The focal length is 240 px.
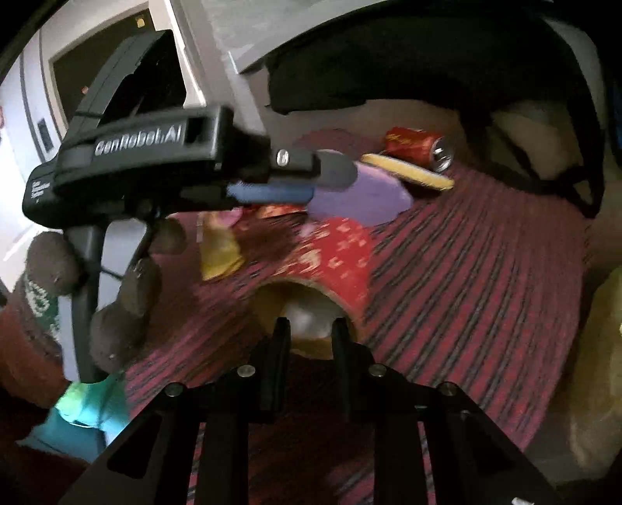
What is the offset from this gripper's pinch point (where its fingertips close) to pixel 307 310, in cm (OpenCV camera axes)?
(-0.2, -0.8, 1.3)

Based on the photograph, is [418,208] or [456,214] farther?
[418,208]

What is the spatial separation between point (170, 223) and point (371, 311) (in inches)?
5.76

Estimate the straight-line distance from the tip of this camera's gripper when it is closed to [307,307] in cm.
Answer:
1.6

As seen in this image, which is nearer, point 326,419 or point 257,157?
point 257,157

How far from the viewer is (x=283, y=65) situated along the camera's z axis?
0.434m

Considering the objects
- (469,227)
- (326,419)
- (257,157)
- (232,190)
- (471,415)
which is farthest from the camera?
(469,227)

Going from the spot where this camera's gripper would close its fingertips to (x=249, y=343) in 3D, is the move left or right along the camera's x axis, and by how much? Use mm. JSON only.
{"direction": "left", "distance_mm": 47}

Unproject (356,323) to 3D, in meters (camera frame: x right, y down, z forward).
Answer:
(0.023, 0.029, 0.111)

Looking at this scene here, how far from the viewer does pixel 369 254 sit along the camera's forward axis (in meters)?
0.158

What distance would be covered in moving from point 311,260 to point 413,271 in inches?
4.09

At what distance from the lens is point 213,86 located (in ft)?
1.965

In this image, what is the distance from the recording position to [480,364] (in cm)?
11.1

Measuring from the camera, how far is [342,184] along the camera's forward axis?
0.108 m

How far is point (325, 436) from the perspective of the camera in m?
0.112

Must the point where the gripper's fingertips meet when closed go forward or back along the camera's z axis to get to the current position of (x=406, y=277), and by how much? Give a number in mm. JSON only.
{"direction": "forward", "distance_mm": 52}

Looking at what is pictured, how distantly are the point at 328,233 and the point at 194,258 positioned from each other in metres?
0.220

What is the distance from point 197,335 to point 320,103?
511 mm

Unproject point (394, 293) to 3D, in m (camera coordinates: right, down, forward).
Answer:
(0.065, 0.023, 0.173)

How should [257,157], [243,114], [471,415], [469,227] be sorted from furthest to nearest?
[243,114] → [469,227] → [257,157] → [471,415]

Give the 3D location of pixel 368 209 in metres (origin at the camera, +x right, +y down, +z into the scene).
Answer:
(0.057, -0.052, 0.223)

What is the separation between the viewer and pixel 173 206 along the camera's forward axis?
0.141 meters

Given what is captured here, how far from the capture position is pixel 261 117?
29.45 inches

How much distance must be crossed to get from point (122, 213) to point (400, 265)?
199 mm

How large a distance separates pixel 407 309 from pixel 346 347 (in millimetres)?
85

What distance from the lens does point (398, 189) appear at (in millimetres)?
209

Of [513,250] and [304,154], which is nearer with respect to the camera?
[304,154]
